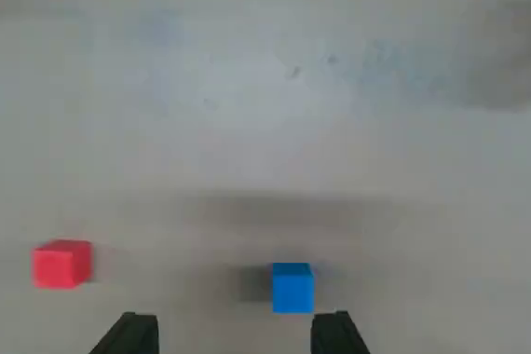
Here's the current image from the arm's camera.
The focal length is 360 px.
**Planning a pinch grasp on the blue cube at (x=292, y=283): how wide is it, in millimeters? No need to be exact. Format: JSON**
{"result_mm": 35}

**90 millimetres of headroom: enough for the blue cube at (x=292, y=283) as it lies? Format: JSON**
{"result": true}

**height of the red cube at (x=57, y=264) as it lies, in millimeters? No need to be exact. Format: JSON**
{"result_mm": 36}

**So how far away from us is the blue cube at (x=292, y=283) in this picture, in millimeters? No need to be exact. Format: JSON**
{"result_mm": 306}

